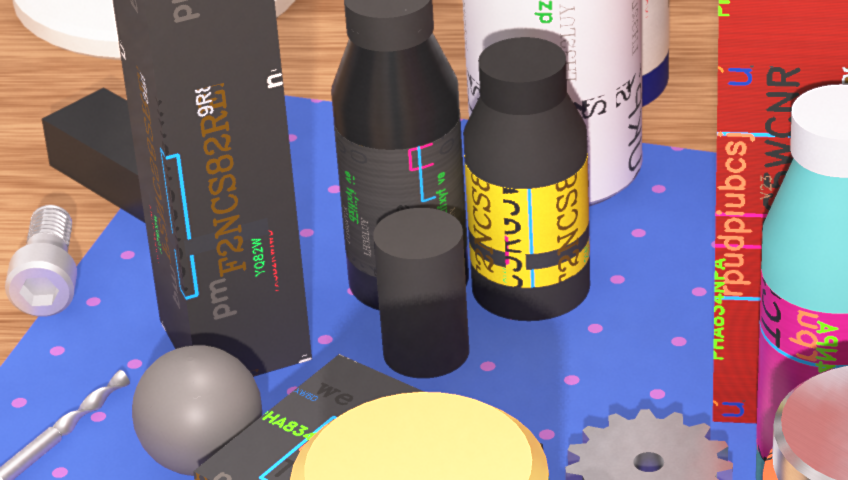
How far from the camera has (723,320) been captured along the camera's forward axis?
2.587 ft

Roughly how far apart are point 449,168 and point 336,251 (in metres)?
0.079

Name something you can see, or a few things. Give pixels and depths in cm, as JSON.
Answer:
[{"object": "bottle", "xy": [394, 128], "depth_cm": 82.8}]

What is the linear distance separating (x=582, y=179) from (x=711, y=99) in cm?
15.4

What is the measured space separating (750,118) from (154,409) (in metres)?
0.212

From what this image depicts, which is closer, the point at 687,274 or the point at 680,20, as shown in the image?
the point at 687,274

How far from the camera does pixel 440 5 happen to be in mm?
1057

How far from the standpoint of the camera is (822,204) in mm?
709

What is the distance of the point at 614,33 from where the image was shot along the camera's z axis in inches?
34.68

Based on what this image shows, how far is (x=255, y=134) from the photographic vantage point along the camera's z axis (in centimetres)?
79.5

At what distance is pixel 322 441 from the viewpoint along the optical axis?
2.055ft

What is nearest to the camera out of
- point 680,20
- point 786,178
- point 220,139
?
point 786,178

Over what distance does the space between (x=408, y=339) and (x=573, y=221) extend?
7.2 cm

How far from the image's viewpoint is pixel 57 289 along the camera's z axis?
0.880 meters

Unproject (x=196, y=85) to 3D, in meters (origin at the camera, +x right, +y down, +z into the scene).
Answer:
(-0.073, -0.049, 0.776)

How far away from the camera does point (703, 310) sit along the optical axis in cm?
86.5

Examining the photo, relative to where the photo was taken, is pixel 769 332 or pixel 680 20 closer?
pixel 769 332

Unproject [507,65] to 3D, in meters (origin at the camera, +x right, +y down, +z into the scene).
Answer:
(0.028, -0.059, 0.826)
